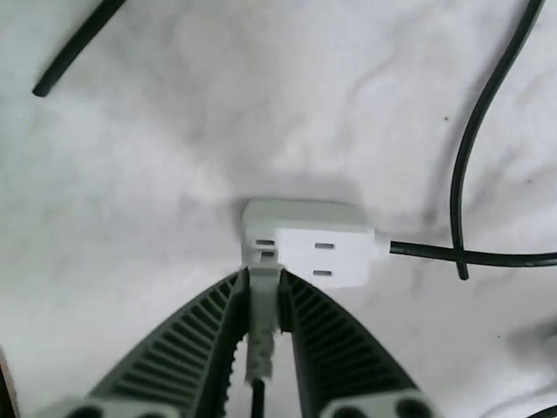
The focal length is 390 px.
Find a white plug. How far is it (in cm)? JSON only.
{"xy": [324, 241], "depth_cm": 15.6}
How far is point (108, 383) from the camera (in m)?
0.084
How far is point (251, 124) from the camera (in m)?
0.141
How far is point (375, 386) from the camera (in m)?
0.082
